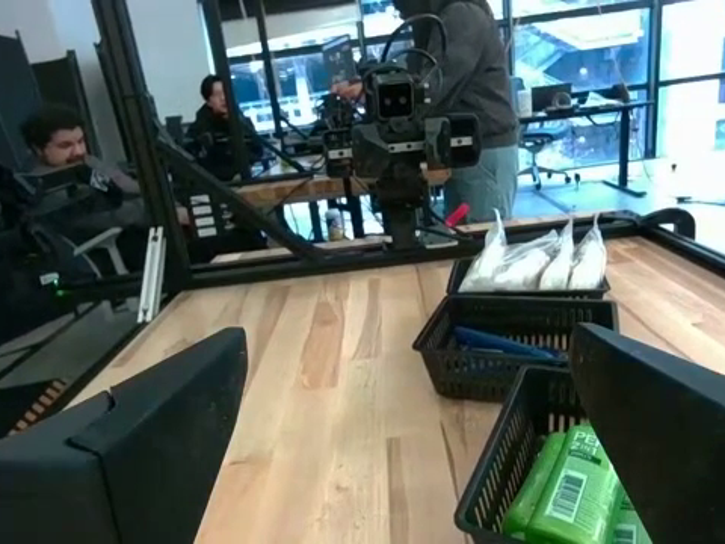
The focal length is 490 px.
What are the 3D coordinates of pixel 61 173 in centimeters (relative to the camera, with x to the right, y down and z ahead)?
(-51.0, -16.8, 84.2)

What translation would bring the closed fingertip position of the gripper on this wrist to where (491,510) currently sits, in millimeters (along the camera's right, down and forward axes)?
(64, 124, 182)

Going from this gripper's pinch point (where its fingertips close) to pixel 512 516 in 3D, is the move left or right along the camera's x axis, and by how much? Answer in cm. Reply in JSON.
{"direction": "right", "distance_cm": 7.4}

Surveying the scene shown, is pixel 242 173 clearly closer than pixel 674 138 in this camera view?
Yes

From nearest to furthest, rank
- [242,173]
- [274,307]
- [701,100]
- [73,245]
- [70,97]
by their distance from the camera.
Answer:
[274,307] → [73,245] → [242,173] → [70,97] → [701,100]

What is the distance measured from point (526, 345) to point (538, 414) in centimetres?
8.1

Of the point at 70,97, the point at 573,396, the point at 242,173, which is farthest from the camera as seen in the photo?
the point at 70,97

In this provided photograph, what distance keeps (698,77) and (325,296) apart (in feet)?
15.31

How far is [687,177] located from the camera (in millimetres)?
4082

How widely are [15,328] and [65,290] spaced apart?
2.89 metres

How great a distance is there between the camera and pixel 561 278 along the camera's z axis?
1.555 feet

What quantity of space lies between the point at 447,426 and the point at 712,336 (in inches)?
10.88

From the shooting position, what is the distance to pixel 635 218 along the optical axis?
29.75 inches

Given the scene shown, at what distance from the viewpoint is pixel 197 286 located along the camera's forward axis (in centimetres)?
79.1

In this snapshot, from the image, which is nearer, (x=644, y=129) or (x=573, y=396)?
(x=573, y=396)

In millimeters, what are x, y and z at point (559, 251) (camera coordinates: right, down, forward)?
(203, -21, 503)

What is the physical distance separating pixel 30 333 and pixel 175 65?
6.866ft

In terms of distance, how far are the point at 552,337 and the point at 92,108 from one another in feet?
12.95

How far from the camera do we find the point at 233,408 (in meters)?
0.10

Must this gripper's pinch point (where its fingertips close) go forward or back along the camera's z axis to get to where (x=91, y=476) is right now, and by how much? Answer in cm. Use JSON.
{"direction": "back", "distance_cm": 5.2}

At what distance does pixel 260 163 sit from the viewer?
91.79 inches

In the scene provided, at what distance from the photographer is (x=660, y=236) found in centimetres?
69.7

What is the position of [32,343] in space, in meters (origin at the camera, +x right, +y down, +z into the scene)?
(-2.021, 0.440, 3.051)

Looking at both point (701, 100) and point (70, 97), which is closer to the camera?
point (70, 97)

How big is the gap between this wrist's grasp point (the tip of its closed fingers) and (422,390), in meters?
0.34

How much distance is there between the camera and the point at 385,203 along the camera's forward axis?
750mm

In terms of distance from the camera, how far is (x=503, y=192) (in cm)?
177.1
